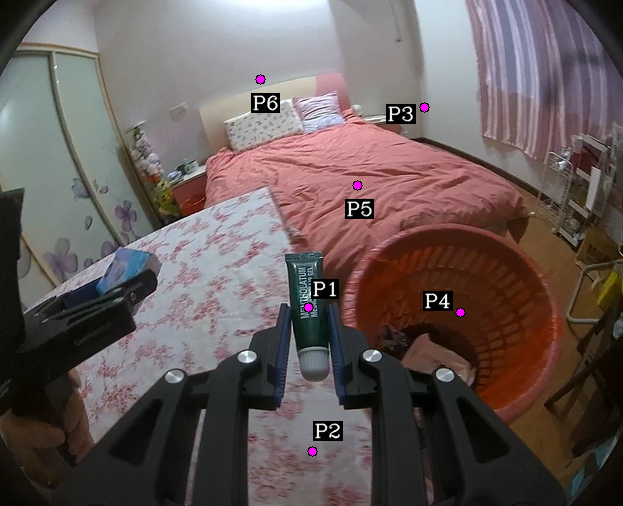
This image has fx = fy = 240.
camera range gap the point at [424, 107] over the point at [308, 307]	2242 mm.
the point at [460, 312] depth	356 mm.
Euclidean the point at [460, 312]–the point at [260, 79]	2422 mm.
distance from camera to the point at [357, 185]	989 mm.
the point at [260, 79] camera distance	1821 mm.
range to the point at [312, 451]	134 mm.
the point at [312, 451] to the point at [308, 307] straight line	121 mm.
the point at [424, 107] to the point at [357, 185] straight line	2415 mm.
